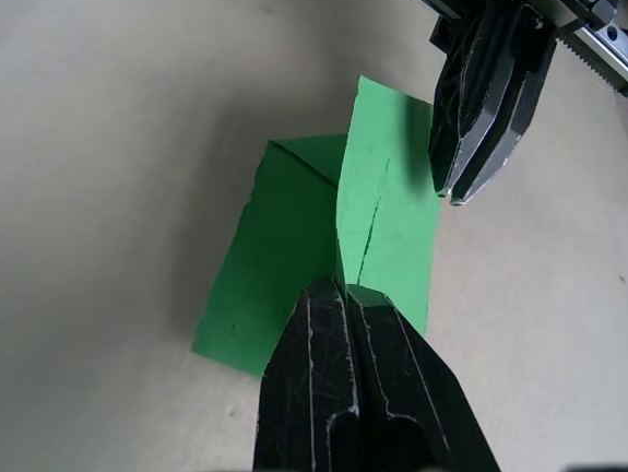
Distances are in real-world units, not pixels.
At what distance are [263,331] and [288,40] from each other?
109 millimetres

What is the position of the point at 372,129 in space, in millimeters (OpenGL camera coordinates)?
(19, 35, -141)

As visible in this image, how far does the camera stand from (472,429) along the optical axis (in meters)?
0.058

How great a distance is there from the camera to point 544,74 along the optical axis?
15.2 centimetres

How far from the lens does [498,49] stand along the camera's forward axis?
0.486 ft

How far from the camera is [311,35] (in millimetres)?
166

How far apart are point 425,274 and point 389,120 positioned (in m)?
0.054

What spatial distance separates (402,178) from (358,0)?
0.100 metres

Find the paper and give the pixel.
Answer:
(322, 247)

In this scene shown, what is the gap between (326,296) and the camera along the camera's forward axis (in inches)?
3.19

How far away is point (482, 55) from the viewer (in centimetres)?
14.9

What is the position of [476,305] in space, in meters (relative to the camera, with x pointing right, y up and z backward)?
(0.056, -0.024, -0.147)

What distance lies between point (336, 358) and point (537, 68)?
138 mm

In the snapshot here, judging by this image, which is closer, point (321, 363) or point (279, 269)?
point (321, 363)

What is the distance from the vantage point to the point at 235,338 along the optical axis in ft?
0.345

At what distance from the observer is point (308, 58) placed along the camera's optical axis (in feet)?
0.521

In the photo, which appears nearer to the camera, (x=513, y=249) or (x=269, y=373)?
(x=269, y=373)

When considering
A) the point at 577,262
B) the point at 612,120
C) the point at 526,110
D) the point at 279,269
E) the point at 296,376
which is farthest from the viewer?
the point at 612,120
